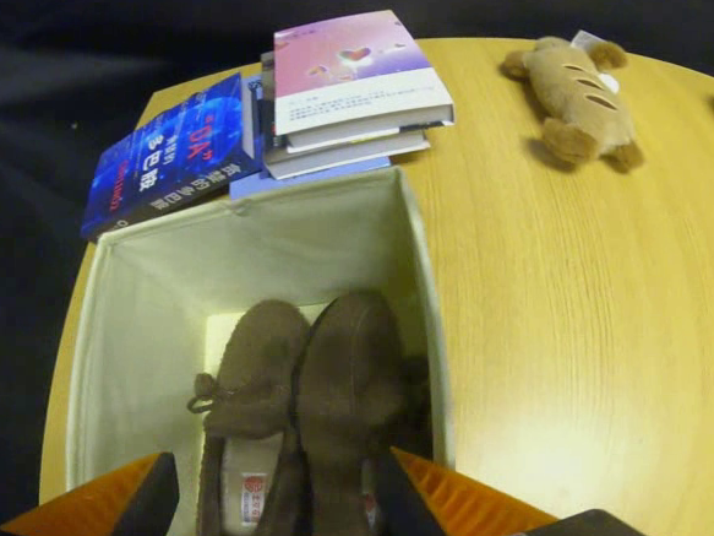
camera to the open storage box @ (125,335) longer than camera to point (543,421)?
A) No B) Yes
A
